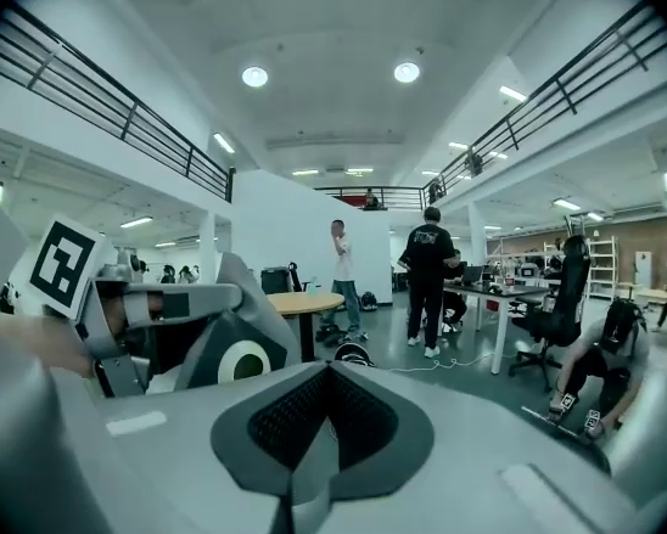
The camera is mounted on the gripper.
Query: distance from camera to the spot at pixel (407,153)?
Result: 5.609 m
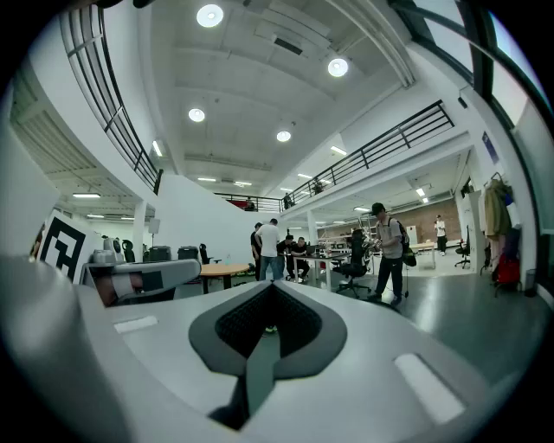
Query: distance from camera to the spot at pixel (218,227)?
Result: 4.297 m
